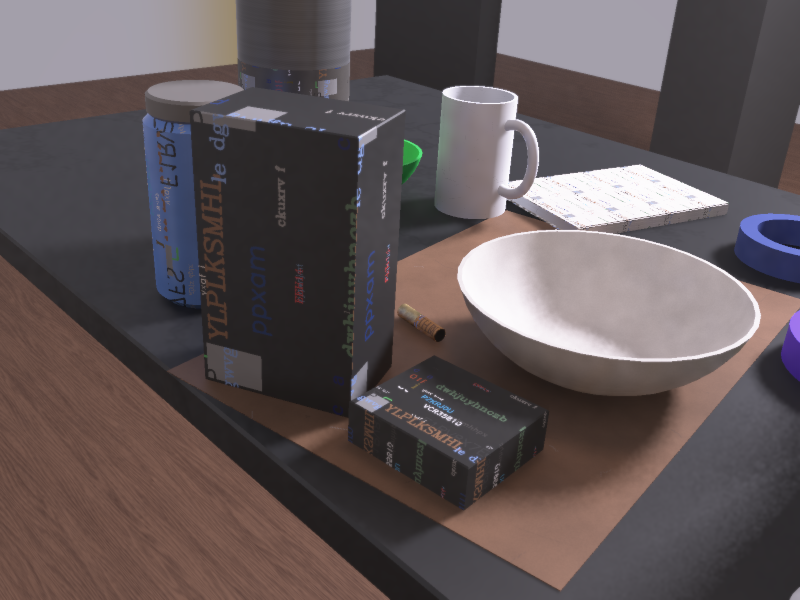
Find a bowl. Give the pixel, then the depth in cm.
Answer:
[606,310], 62.8 cm

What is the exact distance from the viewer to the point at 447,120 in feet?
2.568

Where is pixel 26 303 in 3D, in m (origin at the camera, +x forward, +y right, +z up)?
(2.459, -1.076, -0.010)

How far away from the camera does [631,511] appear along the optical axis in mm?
444

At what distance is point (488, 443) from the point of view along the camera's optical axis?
443mm

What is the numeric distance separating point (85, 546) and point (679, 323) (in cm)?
135.9

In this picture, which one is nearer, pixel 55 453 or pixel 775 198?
pixel 775 198

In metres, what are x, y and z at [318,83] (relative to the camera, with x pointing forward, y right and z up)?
(0.644, -0.061, 0.163)

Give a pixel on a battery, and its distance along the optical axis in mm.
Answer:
(421, 322), 598 mm

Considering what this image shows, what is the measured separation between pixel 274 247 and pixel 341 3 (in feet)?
0.818

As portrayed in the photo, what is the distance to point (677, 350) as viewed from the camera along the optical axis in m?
0.581

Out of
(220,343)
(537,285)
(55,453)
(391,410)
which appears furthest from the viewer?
(55,453)

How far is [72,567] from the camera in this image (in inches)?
61.44

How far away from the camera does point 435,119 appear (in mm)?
1130

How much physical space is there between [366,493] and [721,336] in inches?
10.49

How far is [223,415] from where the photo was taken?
1.652 feet

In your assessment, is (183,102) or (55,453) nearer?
(183,102)

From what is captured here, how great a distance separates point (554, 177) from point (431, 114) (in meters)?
0.309

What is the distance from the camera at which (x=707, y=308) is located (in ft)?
1.930
